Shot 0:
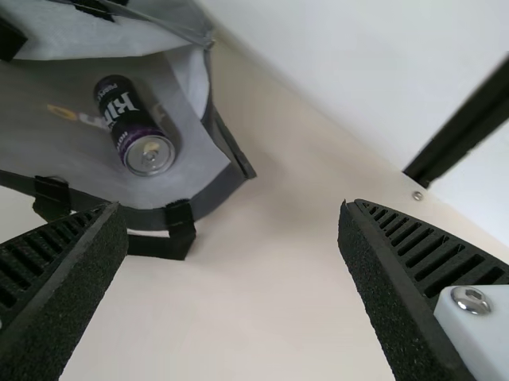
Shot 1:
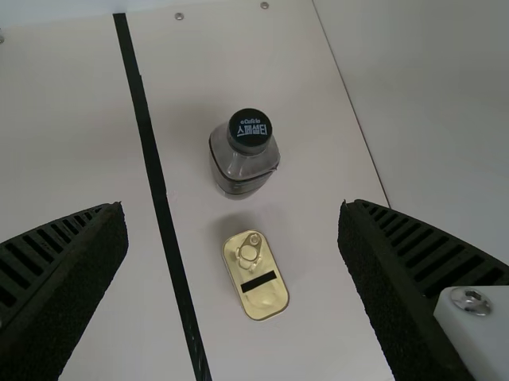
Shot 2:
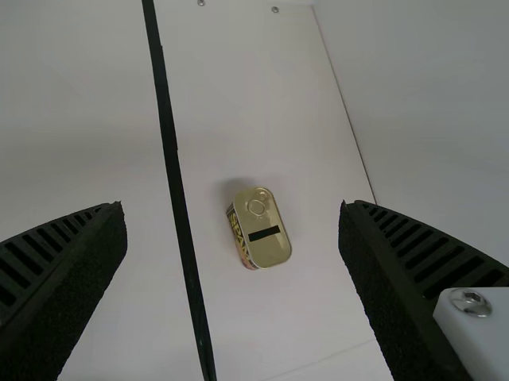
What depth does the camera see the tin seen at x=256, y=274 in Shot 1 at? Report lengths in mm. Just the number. 362
